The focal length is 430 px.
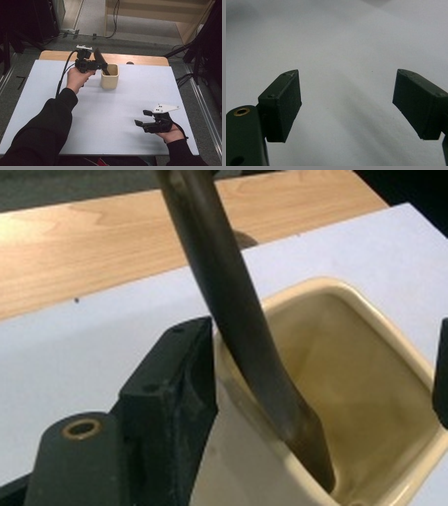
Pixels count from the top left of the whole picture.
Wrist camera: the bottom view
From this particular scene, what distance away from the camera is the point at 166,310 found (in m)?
0.282

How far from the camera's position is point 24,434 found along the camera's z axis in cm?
21.4

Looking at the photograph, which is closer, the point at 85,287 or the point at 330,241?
the point at 85,287

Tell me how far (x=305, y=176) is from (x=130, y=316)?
1.063 feet

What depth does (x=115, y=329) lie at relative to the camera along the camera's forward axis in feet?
0.860

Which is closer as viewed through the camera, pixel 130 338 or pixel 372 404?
pixel 372 404

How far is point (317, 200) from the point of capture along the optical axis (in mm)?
468

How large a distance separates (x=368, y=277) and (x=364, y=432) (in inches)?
8.49

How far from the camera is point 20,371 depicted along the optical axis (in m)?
0.232

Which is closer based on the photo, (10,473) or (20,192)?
(10,473)

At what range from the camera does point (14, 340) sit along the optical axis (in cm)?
24.1

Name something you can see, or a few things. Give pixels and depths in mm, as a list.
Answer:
- dark utensil (235, 294): 79 mm

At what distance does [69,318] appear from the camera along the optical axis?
259 millimetres

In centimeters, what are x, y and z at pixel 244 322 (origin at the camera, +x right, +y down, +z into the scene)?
(0.4, -0.3, 8.1)

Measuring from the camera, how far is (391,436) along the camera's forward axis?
179 millimetres

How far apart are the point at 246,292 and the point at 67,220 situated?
0.292 m

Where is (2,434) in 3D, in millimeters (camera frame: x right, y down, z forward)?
(-101, 45, 211)

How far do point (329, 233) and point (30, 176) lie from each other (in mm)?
1196
